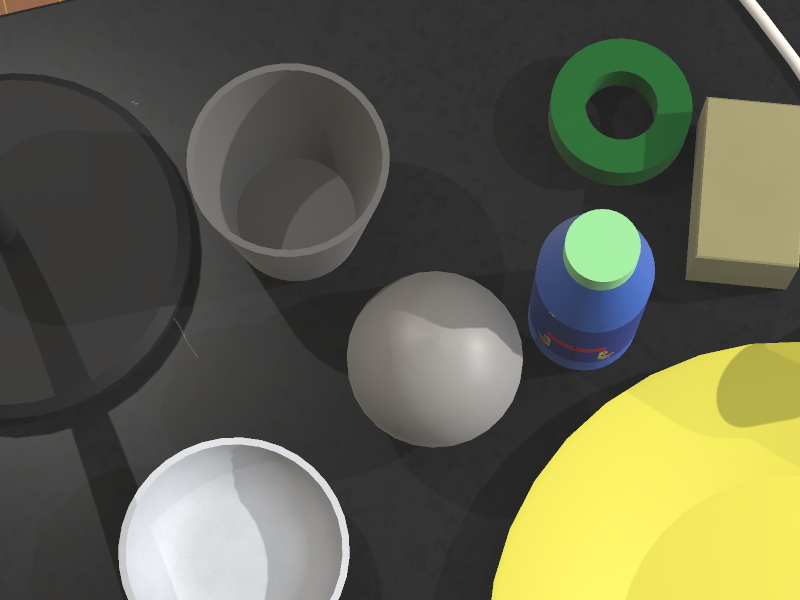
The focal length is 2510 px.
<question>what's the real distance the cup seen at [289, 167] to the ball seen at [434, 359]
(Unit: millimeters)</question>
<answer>140 mm</answer>
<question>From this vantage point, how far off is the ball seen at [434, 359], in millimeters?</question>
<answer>1024 mm</answer>
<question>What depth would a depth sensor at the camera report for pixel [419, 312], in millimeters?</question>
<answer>1030 mm</answer>
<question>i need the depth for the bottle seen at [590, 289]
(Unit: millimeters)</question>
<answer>1004 mm</answer>
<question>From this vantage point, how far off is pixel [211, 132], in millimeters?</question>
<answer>1051 mm</answer>
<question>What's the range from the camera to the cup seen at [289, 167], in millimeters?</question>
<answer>1117 mm</answer>
